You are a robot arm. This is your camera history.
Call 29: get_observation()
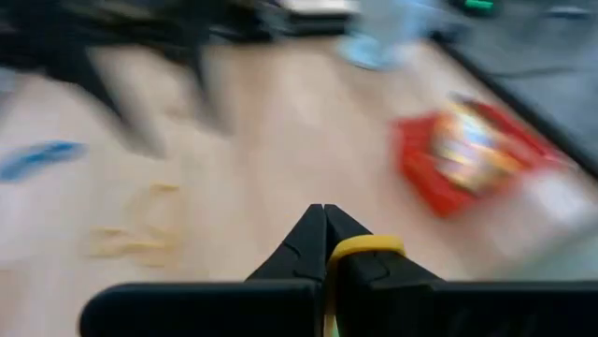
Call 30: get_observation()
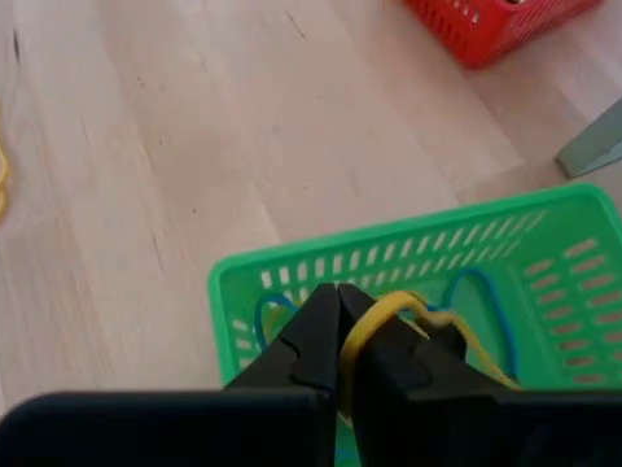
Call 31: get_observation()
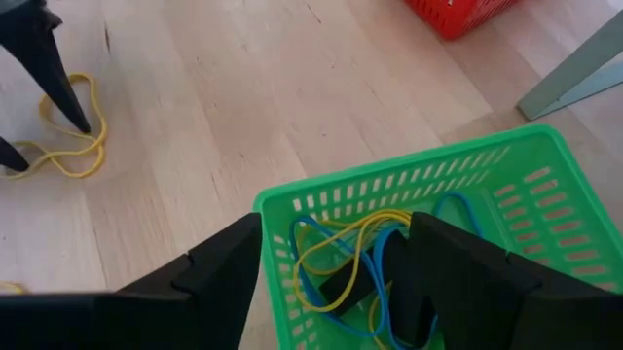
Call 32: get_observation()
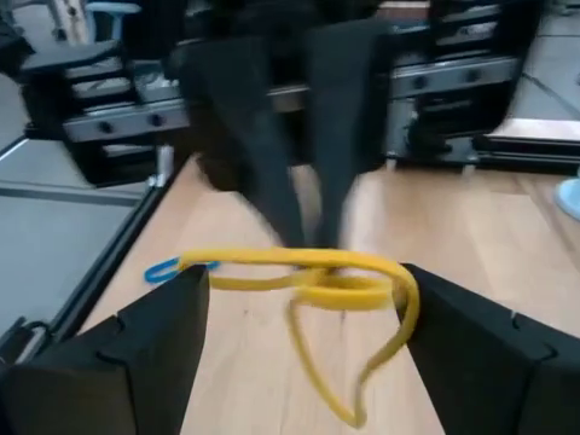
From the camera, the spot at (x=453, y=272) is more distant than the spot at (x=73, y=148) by 0.27 m.
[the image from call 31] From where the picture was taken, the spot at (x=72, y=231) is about 0.21 m away.
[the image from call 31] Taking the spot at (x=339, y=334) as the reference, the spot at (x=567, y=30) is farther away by 0.07 m.
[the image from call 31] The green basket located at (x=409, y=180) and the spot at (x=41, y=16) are 0.23 m apart.
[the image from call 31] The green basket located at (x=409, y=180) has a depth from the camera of 0.17 m.
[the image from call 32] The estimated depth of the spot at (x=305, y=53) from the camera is 0.13 m.
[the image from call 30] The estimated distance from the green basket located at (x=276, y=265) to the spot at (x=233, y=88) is 0.14 m.
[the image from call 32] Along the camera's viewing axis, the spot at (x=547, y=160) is 0.57 m out.
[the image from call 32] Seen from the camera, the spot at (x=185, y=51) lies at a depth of 0.13 m.
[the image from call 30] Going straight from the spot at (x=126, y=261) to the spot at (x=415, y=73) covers 0.20 m.
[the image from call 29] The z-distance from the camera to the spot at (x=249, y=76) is 0.48 m.
